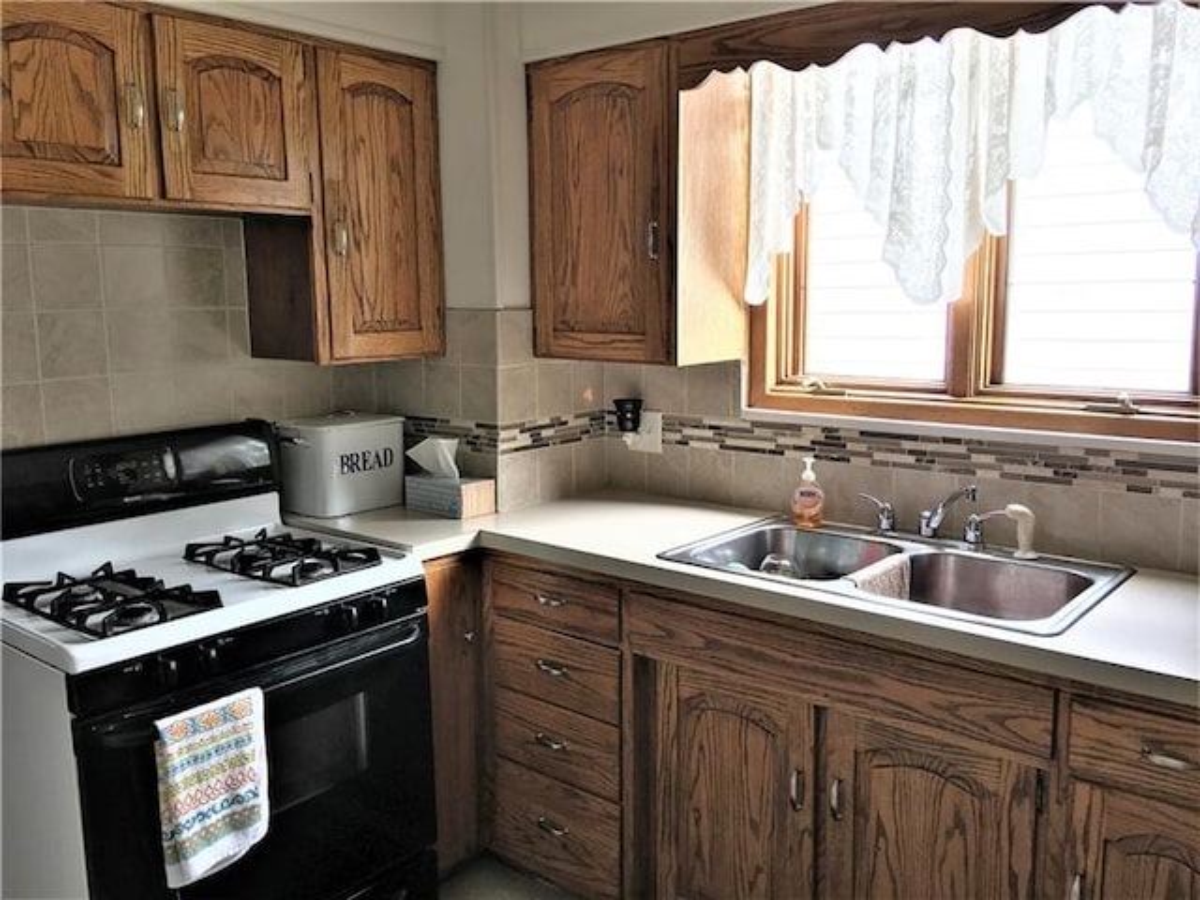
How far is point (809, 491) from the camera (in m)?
2.525
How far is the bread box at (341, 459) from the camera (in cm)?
270.9
